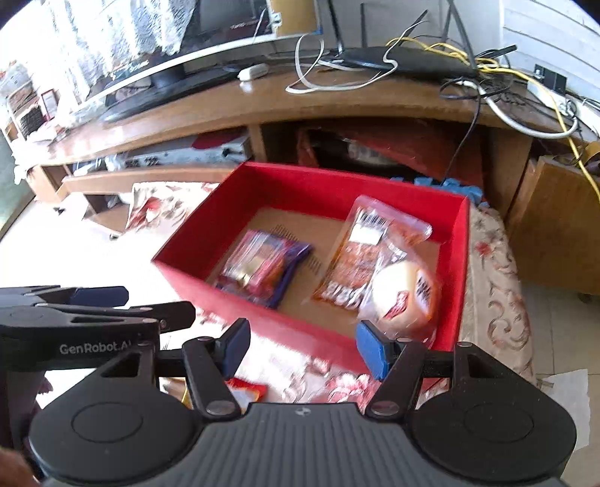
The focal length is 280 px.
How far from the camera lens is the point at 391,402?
0.058m

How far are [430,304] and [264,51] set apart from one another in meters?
0.752

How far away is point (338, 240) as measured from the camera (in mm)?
295

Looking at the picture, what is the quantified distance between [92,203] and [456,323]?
1005 millimetres

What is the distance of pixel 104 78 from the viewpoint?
51.7 cm

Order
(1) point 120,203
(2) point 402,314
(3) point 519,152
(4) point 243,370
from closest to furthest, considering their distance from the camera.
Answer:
(2) point 402,314
(4) point 243,370
(3) point 519,152
(1) point 120,203

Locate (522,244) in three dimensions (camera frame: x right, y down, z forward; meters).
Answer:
(0.338, -0.025, 0.331)

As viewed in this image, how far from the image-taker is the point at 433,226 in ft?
0.953

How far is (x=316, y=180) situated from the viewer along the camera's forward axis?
32.1cm

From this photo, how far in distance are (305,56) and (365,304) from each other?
2.143 ft

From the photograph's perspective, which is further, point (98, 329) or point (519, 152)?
point (519, 152)

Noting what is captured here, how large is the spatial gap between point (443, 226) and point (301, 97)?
24.4 cm

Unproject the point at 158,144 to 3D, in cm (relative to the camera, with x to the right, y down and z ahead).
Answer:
(-29.4, -23.8, 48.4)

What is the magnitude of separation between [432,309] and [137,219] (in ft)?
1.522

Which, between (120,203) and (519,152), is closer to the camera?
(519,152)

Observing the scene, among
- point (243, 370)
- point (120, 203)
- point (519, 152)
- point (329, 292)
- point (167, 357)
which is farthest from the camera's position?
point (120, 203)

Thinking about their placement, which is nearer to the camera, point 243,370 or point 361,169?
point 243,370

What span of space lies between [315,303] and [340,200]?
129 mm

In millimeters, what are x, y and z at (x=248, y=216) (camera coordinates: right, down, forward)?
(-73, -60, 375)

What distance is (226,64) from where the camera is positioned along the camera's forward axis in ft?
2.001

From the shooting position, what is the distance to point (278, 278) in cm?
27.6

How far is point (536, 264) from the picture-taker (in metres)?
0.340

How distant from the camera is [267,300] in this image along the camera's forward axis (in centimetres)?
27.0
